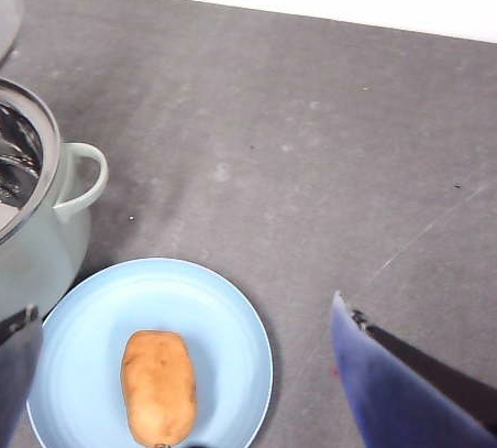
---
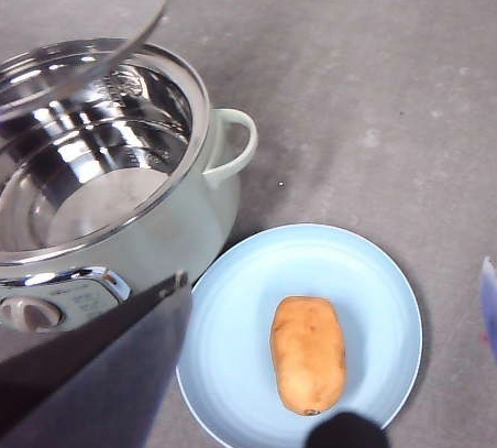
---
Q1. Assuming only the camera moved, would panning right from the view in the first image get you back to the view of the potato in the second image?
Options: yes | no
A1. no

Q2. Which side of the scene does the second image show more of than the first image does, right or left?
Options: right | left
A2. left

